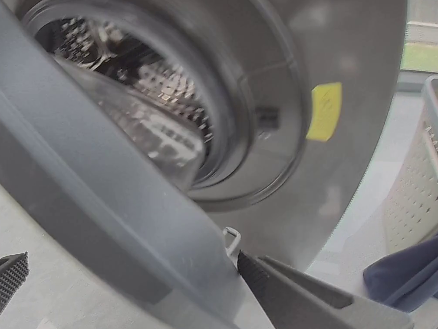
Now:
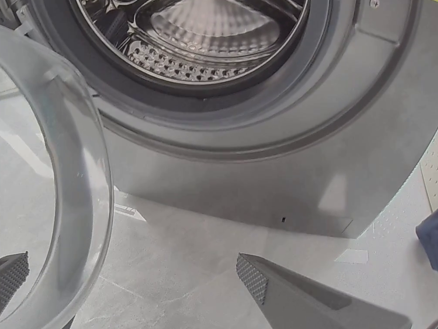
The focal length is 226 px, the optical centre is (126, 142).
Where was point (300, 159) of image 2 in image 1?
[230, 217]
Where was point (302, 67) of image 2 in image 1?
[212, 168]
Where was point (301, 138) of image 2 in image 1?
[226, 205]
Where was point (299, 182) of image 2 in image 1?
[235, 230]
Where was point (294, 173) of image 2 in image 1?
[229, 224]
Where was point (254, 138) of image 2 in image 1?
[194, 199]
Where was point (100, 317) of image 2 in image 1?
[89, 315]
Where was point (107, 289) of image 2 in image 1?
[96, 293]
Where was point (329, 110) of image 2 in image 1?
[241, 193]
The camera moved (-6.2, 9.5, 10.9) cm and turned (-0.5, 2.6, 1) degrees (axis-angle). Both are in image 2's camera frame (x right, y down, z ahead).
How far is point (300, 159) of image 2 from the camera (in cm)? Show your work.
Match in image 1: (230, 217)
Lens distortion: too large to triangulate
Depth by eye ≈ 24.0 cm
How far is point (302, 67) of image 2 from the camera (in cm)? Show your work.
Match in image 1: (212, 168)
Lens distortion: too large to triangulate
Depth by eye ≈ 16.5 cm
